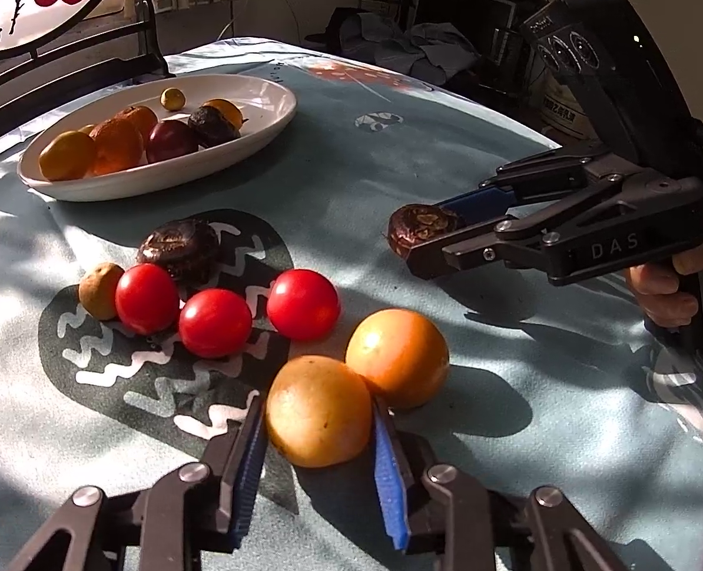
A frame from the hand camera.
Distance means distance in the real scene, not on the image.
what is distance between point 347,96 and point 478,319 299 millimeters.
Which one is more in the foreground, point 91,213 or point 295,354? Point 295,354.
Give the 3D distance separating the small tan fruit @ 100,291 and point 246,422. It may not be in the frame, in which case answer "can't see it". 102 millimeters.
How far is the orange @ 320,411 from where the picture was taken? It may not be in the frame, in which case answer "can't see it". 99 millimeters.
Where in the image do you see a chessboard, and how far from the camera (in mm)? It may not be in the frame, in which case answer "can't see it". can't see it
